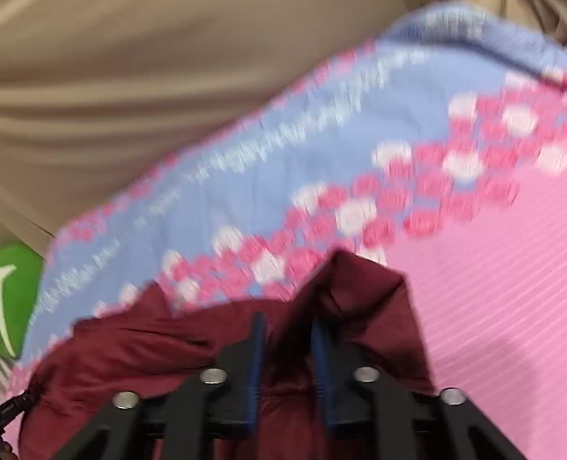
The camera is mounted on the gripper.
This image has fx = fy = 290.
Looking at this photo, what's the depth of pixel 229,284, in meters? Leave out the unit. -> 0.261
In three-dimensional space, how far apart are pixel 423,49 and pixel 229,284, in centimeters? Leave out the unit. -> 40.9
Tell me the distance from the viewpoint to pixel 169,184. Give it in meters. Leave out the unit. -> 0.463
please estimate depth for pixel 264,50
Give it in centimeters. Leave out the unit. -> 40.7
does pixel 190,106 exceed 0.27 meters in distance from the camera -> yes
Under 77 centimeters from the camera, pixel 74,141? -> yes
